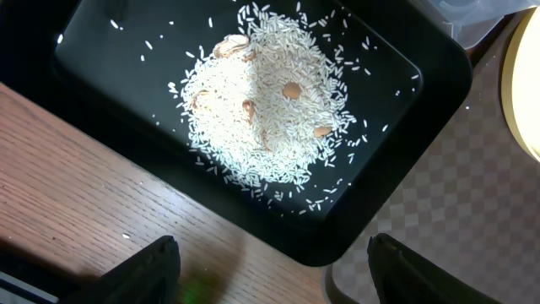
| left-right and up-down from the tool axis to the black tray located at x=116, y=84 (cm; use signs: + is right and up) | [-11.7, 2.8] |
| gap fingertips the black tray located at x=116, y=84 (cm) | 18.2 |
